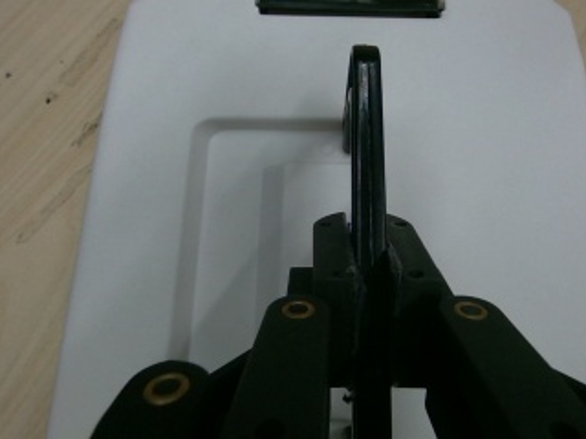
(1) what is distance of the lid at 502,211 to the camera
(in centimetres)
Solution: About 13.5 centimetres
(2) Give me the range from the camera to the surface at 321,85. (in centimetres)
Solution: About 13.6 centimetres
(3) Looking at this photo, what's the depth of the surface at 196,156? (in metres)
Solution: About 0.130 metres
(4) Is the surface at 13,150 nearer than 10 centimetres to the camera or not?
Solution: No
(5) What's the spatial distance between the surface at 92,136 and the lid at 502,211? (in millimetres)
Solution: About 170 millimetres
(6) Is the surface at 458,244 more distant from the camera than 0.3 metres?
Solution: No
